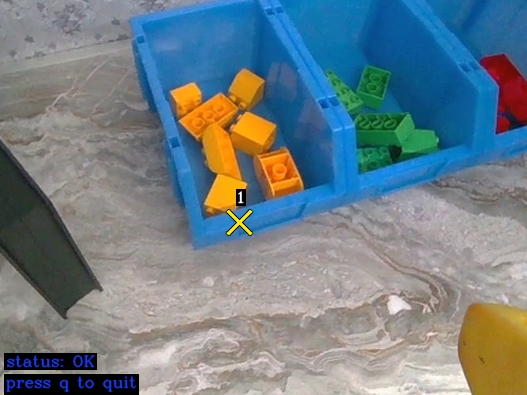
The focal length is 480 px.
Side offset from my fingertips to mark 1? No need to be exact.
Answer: Right: 2cm
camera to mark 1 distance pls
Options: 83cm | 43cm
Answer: 43cm
